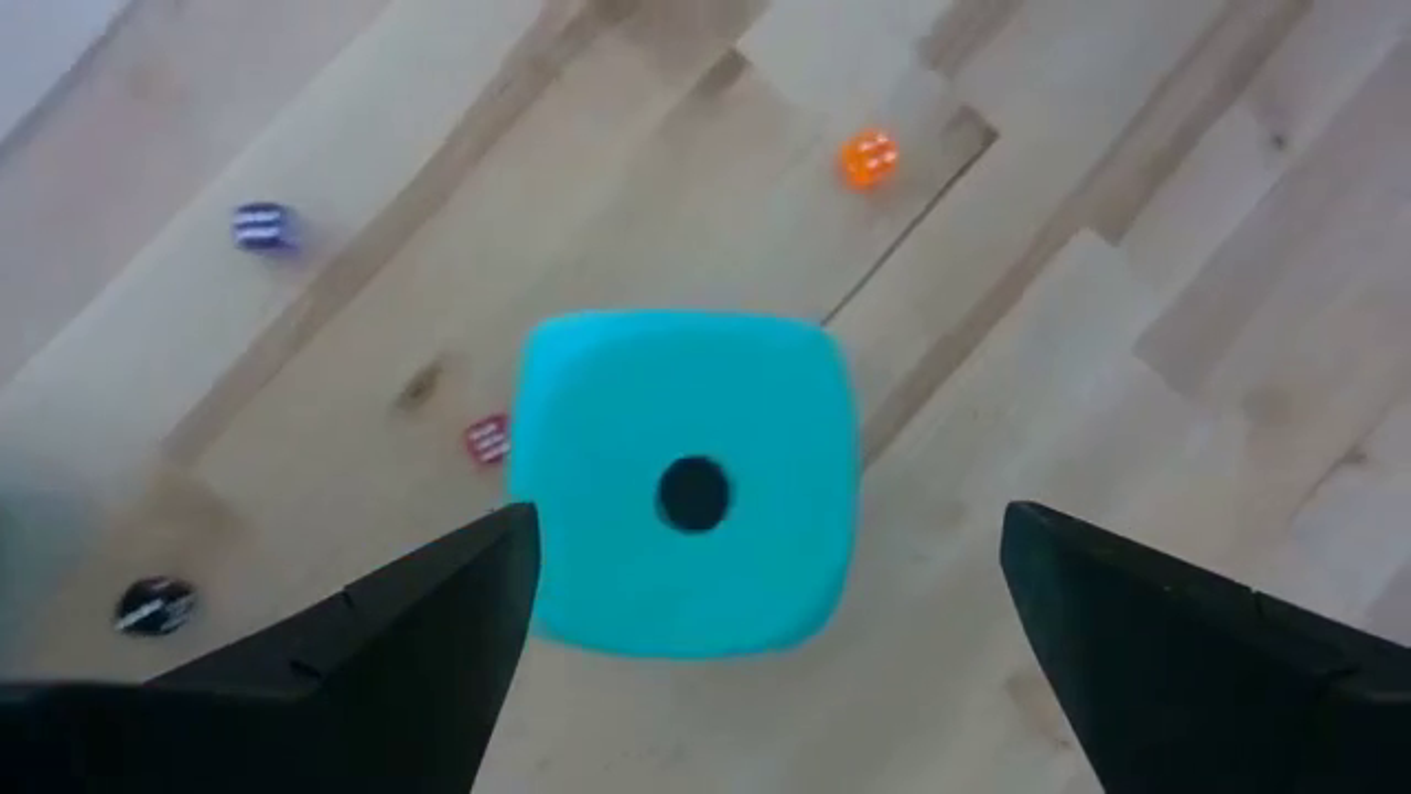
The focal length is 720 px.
Input: With y measured upward from the image's bottom edge, is the y of the teal die at [684, 431] greater than the y of the orange die at [869, 151]?
Output: no
Input: A shout from the camera bounces off each object. Which of the orange die at [869, 151] or the teal die at [684, 431] sends its echo back quicker?
Output: the teal die
